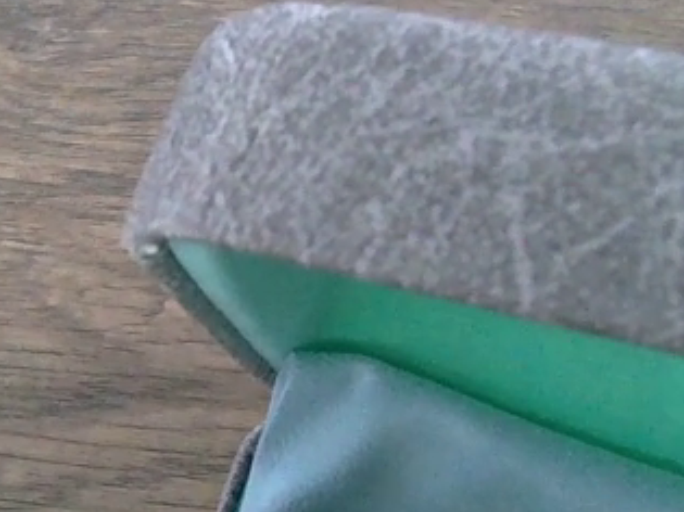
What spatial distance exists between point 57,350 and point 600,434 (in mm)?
79

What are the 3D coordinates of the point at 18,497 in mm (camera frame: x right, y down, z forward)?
(-47, 36, 119)

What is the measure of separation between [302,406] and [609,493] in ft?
0.12

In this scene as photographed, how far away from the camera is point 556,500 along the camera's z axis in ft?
0.34

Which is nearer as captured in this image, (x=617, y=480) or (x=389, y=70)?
(x=389, y=70)

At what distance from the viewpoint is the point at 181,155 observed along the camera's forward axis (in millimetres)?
48

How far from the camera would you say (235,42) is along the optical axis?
0.05 m

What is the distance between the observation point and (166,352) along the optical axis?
128 mm

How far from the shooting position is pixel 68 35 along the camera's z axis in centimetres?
15.6

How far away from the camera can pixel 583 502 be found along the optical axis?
10.4 cm

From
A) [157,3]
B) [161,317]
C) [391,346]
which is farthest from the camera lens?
[157,3]

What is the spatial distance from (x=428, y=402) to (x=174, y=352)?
0.146ft

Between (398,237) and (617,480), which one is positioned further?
(617,480)

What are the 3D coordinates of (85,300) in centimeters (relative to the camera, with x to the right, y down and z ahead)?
(-4.1, 0.7, 13.3)

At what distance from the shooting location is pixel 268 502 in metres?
0.10

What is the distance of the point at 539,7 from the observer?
0.15 metres

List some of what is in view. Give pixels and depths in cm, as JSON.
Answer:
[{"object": "grey case", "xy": [561, 187], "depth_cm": 4.4}]
